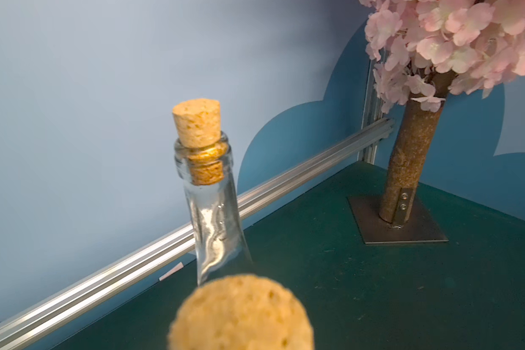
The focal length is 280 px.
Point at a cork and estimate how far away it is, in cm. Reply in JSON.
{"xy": [195, 114], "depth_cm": 12.4}
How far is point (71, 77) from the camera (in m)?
0.327
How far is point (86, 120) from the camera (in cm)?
35.3
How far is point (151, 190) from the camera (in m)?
0.445
